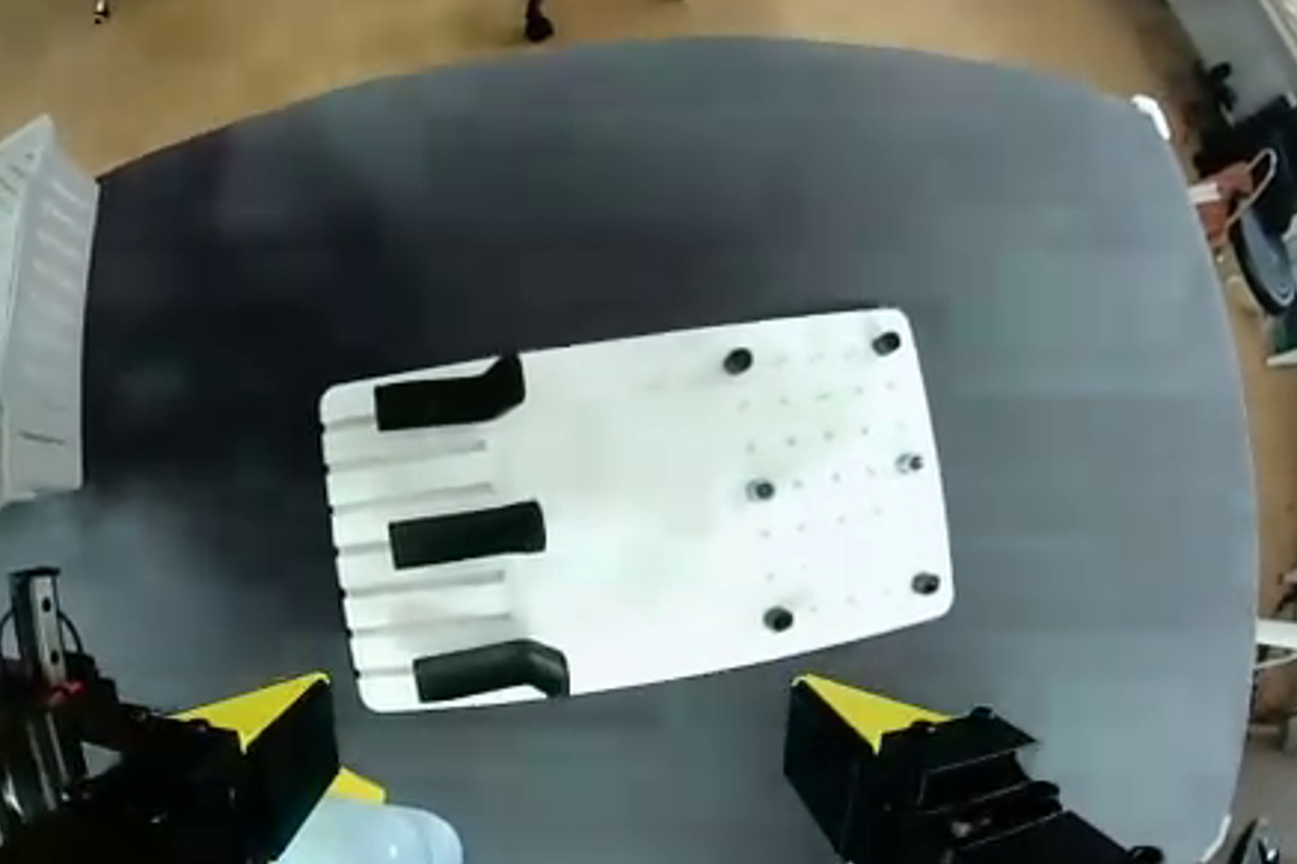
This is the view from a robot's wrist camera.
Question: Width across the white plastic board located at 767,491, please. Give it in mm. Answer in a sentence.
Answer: The true width of the white plastic board located at 767,491 is 158 mm.

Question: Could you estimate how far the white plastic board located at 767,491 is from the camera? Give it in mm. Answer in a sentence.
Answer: The photo places the white plastic board located at 767,491 at a depth of 274 mm.

